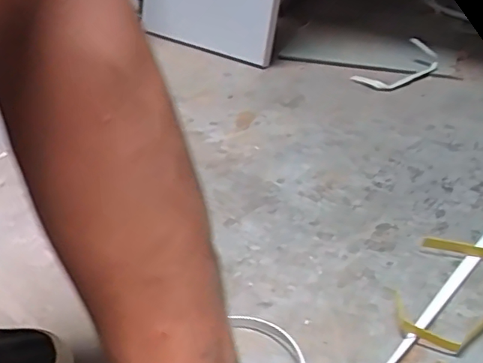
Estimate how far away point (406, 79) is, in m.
0.854
